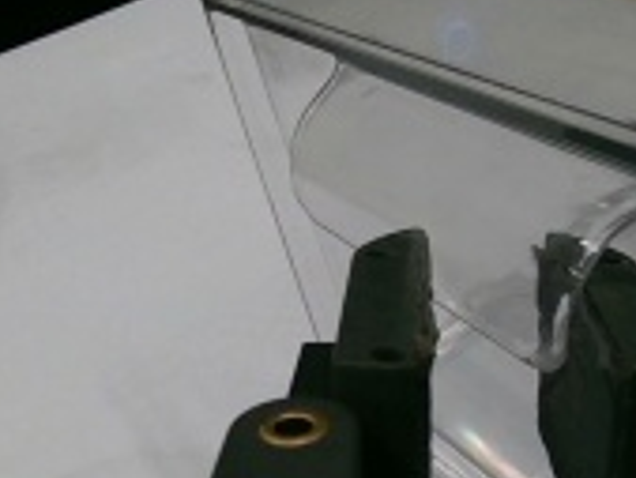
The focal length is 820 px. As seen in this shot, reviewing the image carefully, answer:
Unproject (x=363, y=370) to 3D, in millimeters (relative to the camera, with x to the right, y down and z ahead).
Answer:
(4, 12, 77)

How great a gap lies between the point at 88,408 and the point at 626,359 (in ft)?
0.682

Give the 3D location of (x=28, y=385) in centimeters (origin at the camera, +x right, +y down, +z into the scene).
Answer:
(-9.0, 4.7, 26.9)

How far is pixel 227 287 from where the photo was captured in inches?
11.24

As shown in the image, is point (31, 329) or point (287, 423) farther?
point (31, 329)

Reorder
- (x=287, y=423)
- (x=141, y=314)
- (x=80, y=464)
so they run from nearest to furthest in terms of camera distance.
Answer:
1. (x=287, y=423)
2. (x=80, y=464)
3. (x=141, y=314)

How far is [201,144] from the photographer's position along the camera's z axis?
0.383m

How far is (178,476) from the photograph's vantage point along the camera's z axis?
0.220 metres

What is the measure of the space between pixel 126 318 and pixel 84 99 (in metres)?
0.215

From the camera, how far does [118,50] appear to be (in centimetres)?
51.8

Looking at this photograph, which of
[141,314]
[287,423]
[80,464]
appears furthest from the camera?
[141,314]

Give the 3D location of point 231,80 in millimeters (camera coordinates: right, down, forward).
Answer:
(-17, -32, 171)

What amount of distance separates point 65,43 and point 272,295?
0.347 meters

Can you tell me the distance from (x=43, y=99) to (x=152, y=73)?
2.46 inches

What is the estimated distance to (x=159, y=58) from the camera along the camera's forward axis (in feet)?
1.604

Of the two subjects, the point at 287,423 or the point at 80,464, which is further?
the point at 80,464

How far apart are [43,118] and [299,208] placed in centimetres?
31.5

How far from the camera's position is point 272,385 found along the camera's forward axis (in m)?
0.239

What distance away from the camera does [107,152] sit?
15.76 inches

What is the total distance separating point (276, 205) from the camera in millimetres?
185

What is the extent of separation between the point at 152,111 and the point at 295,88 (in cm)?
29.9

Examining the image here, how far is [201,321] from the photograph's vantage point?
0.896 ft

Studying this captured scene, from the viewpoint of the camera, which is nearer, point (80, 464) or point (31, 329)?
point (80, 464)
